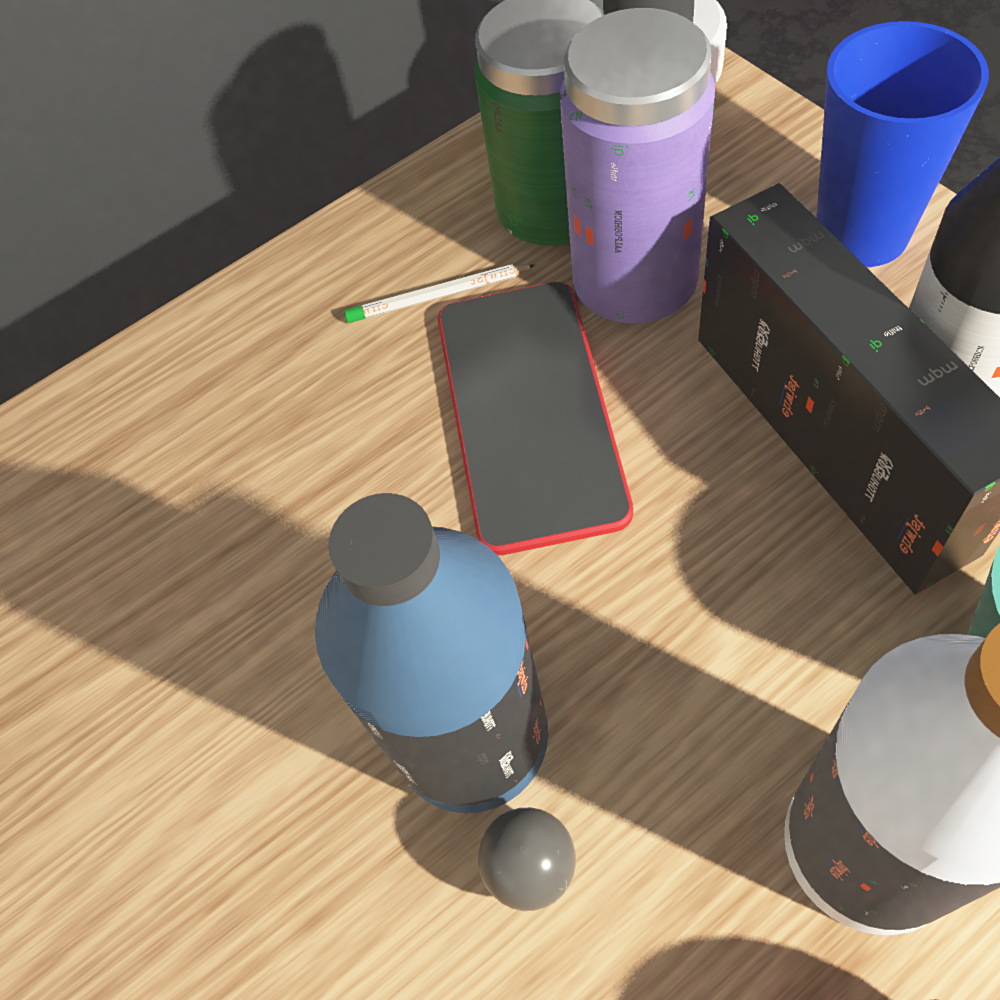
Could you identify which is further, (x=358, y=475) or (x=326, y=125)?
(x=326, y=125)

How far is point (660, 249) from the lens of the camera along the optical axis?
1.623 feet

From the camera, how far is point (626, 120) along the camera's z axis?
1.412 feet

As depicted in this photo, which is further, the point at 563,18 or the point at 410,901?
the point at 563,18

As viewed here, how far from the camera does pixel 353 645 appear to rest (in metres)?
0.308

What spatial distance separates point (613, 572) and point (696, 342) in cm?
14.3

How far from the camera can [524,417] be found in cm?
51.6

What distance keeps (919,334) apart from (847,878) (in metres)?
0.217

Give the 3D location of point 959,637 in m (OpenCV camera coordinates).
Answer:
(0.134, 0.040, 0.293)

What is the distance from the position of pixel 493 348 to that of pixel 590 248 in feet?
0.246

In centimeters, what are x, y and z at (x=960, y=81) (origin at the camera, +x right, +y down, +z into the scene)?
(22.3, -20.2, 48.6)

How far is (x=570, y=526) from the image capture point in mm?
482

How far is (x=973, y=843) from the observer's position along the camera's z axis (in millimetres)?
264

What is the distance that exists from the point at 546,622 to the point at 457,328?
0.584 ft

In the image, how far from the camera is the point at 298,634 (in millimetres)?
478

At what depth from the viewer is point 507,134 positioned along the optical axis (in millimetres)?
516
